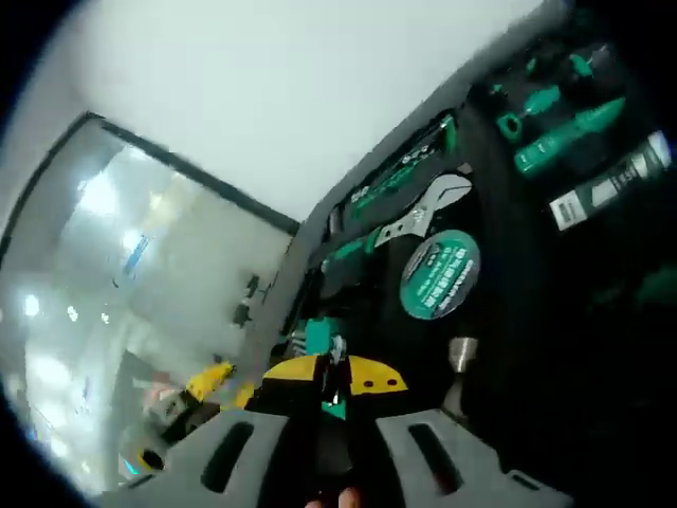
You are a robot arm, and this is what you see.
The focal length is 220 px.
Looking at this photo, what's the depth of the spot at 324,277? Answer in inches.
10.0

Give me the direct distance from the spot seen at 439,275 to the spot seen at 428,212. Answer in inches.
2.2

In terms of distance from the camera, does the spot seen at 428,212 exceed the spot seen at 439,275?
yes

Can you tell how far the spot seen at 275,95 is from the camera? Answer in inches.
17.2

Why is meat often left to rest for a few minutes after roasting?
Resting lets the juices settle back through the meat so that less runs out when it is cut.

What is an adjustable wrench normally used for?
It is used for gripping and turning nuts and bolts of different sizes.

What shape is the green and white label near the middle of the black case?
Round

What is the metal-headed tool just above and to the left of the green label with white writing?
It is an adjustable wrench.

